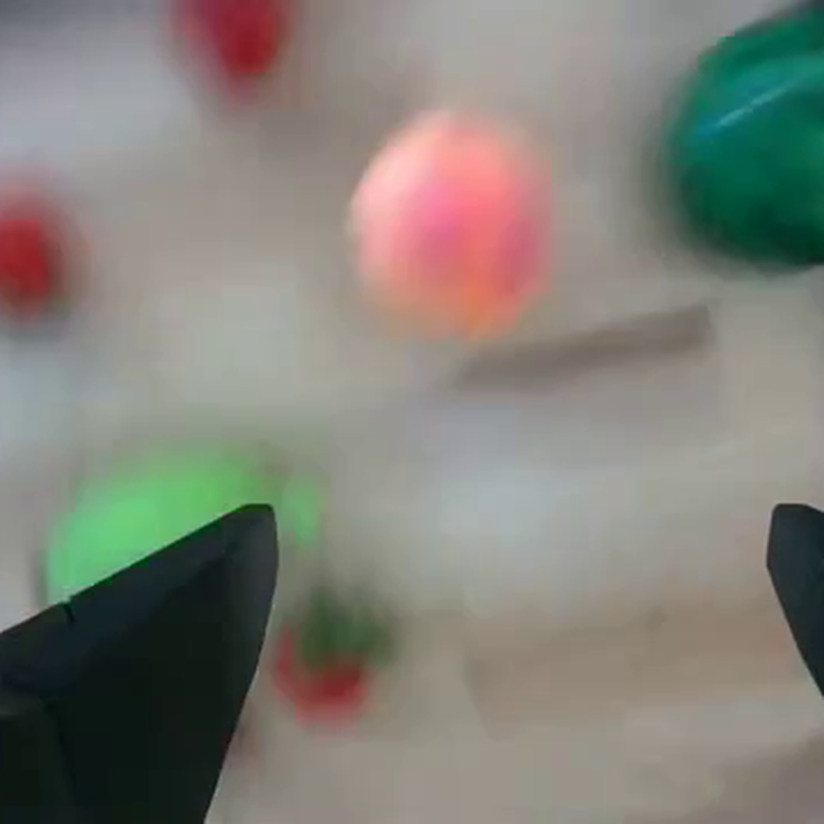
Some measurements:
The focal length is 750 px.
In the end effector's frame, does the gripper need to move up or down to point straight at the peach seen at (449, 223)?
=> up
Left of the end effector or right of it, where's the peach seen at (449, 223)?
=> left
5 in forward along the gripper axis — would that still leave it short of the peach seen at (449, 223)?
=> no
